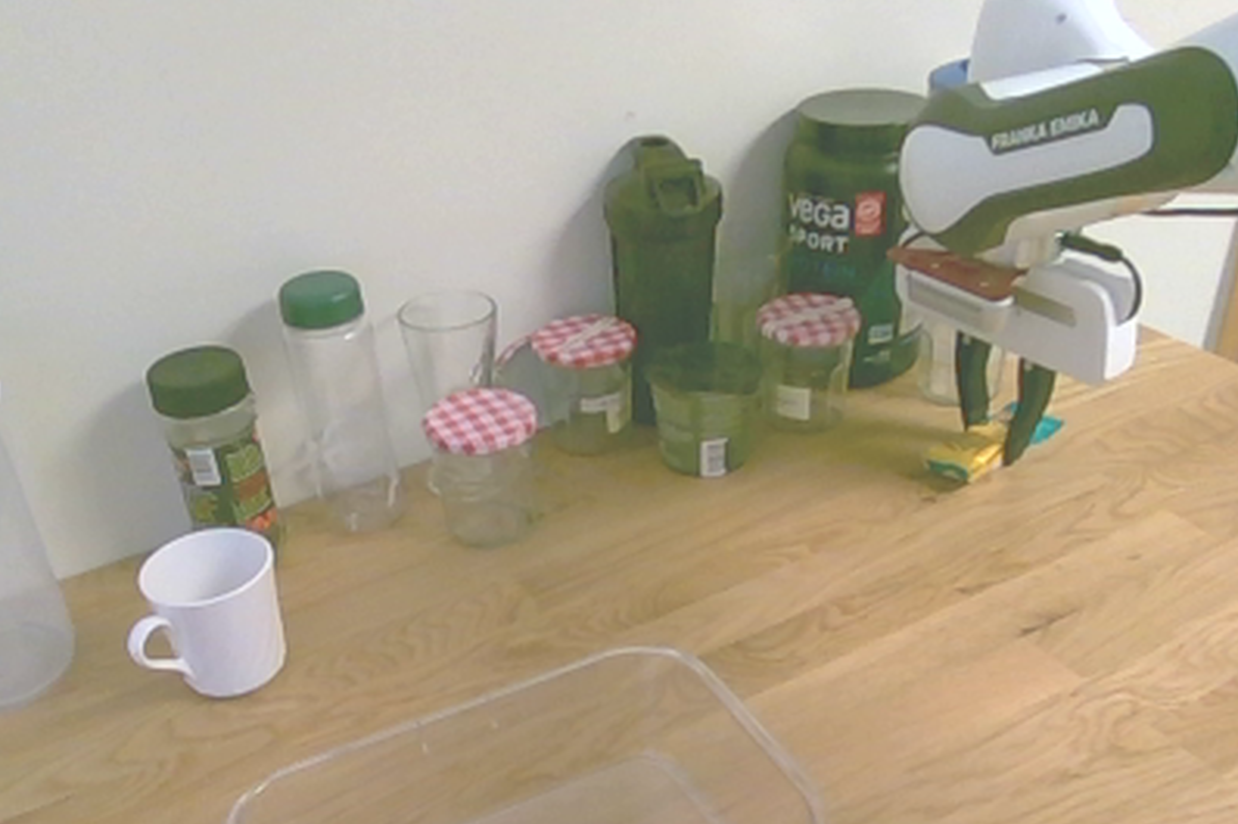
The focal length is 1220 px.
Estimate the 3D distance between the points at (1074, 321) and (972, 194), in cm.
19.8
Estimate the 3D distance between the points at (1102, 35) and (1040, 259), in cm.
15.4
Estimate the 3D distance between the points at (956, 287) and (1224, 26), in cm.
37.8
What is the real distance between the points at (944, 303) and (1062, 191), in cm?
31.2
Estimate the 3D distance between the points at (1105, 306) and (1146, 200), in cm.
9.8
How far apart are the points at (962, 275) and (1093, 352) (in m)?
0.123
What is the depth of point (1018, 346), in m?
0.893
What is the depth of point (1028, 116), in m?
0.635
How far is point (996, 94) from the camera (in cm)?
69.4
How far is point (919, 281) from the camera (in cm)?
95.0
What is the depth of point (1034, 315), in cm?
86.8
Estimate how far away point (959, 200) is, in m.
0.701
